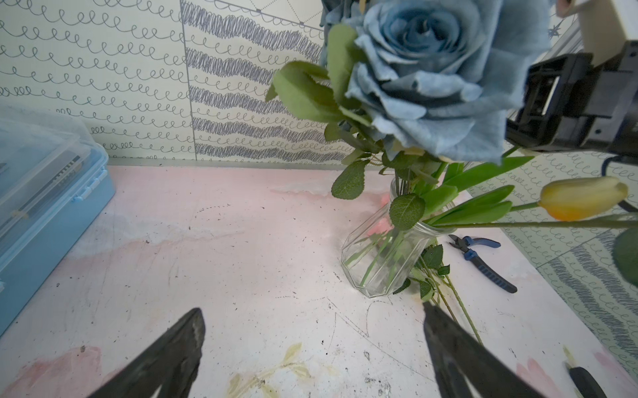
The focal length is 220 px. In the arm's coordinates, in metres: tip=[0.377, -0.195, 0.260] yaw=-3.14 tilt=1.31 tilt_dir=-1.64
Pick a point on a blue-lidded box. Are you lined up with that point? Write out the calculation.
Blue-lidded box: pixel (56, 185)
Spot straight below the gripper: below the image
Offset right in the image ≈ -0.280 m
Offset up in the image ≈ 0.166 m
Image right, in the arm's axes = (cos(yaw), sin(yaw)) = (cos(-3.14), sin(-3.14)) = (-1.000, -0.002)
Image up, in the arm's axes = (-sin(yaw), cos(yaw)) = (0.002, -1.000)
Move = offset right · image right + offset up · image up = -0.280 · (-1.000, -0.002) + 0.166 · (0.002, -1.000) = (0.280, -0.165) m
Goal = tip + move = (0.377, -0.195) + (0.280, -0.165) = (0.657, -0.360) m
Length of the move = √(0.280² + (-0.165)²) = 0.325 m
Lined up (within 0.02 m)? 0.325 ≥ 0.02, so no
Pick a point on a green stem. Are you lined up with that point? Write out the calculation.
Green stem: pixel (450, 285)
Spot straight below the gripper: below the image
Offset right in the image ≈ 0.330 m
Offset up in the image ≈ 0.168 m
Image right, in the arm's axes = (cos(yaw), sin(yaw)) = (cos(-3.14), sin(-3.14)) = (-1.000, -0.002)
Image up, in the arm's axes = (-sin(yaw), cos(yaw)) = (0.002, -1.000)
Move = offset right · image right + offset up · image up = 0.330 · (-1.000, -0.002) + 0.168 · (0.002, -1.000) = (-0.330, -0.169) m
Goal = tip + move = (0.377, -0.195) + (-0.330, -0.169) = (0.047, -0.364) m
Length of the move = √((-0.330)² + (-0.169)²) = 0.371 m
Lined up (within 0.02 m)? 0.371 ≥ 0.02, so no
